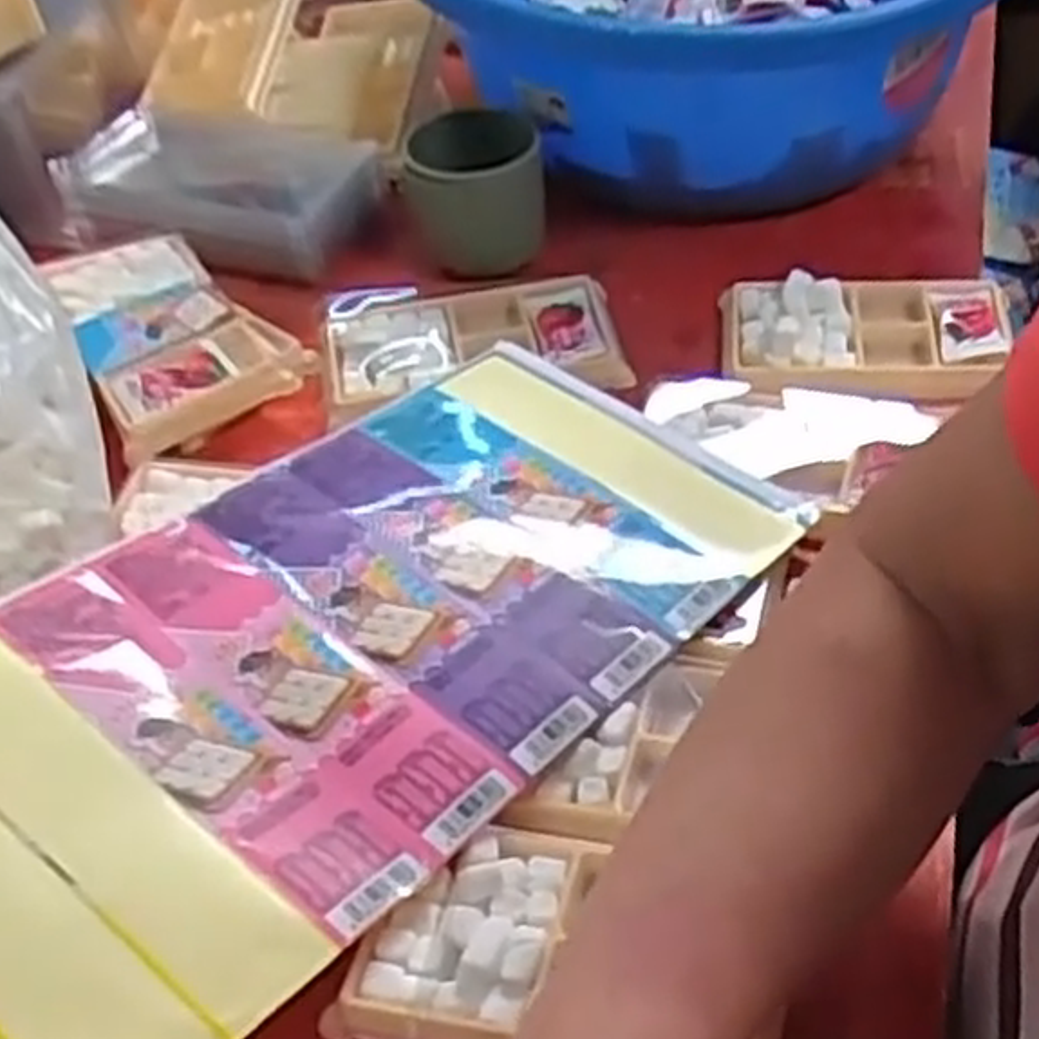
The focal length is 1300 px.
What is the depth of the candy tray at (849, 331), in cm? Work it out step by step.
Edge pixels: (720, 332), (1014, 340)
True size ≈ 13.7 cm
Size in the image = √((1014 − 720)² + (340 − 332)²) = 294 px
Distance from the camera = focal length × true size / size in the image = 1300 × 13.7 / 294 = 60.6 cm
